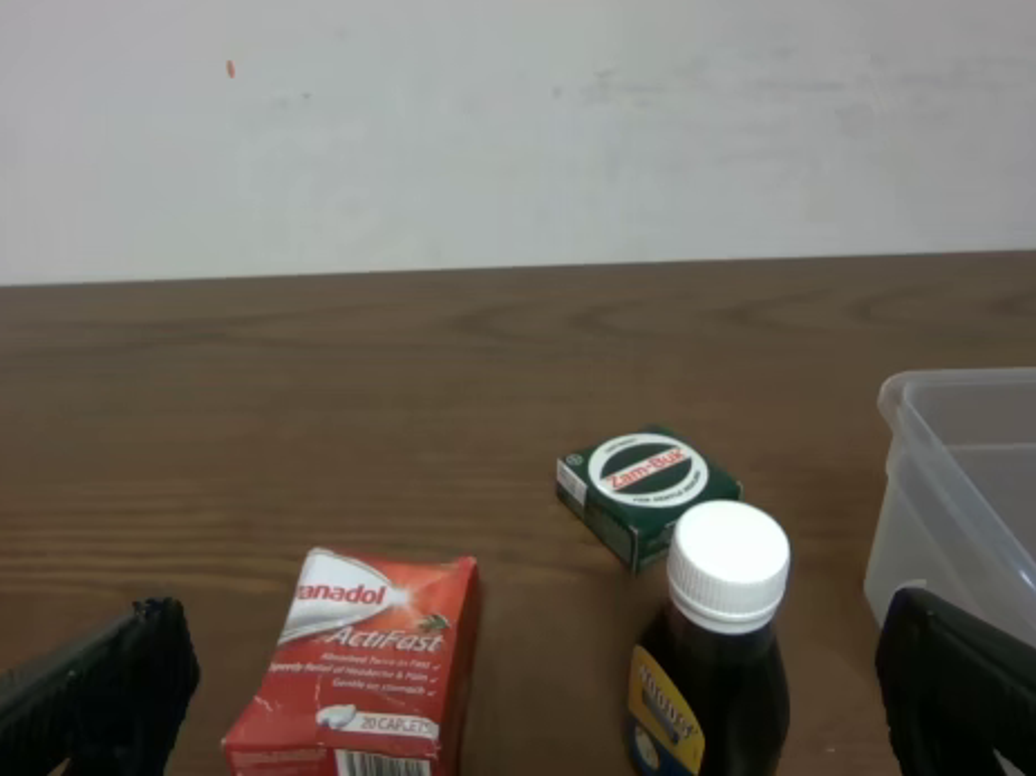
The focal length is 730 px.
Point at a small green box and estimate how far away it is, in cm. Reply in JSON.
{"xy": [638, 477], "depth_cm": 34.3}
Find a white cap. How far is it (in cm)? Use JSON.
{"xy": [728, 562], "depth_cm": 18.1}
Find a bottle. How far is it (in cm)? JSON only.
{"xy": [708, 701], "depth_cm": 19.8}
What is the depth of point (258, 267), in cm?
63.7
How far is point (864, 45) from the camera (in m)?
0.531
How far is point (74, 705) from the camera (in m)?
0.072
